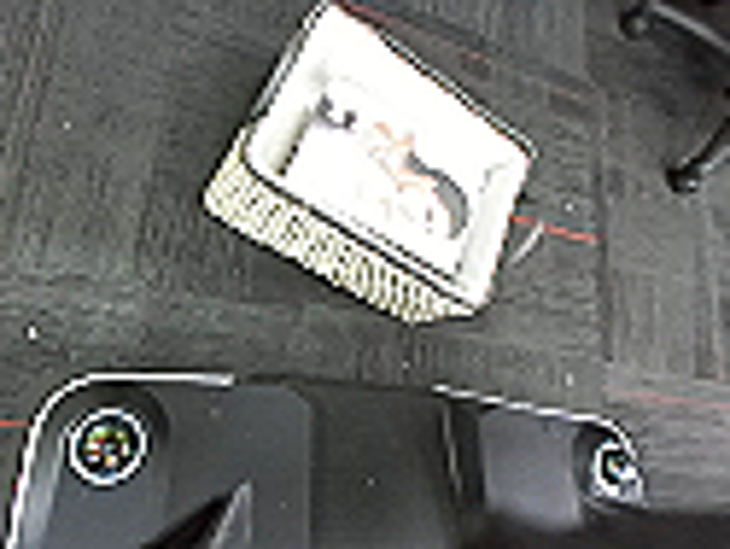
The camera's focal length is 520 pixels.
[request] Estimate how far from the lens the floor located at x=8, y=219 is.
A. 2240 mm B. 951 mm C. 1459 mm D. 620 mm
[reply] D
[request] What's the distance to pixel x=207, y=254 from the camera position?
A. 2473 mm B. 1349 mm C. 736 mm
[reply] C
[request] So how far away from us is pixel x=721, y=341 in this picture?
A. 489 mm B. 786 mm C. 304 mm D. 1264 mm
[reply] D
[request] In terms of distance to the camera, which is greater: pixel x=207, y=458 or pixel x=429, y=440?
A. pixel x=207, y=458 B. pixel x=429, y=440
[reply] B
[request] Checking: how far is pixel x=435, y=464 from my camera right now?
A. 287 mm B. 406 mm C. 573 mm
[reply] C
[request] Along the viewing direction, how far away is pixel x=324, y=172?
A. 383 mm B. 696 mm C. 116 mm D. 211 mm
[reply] B
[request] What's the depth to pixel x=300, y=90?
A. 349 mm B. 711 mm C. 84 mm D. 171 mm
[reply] B
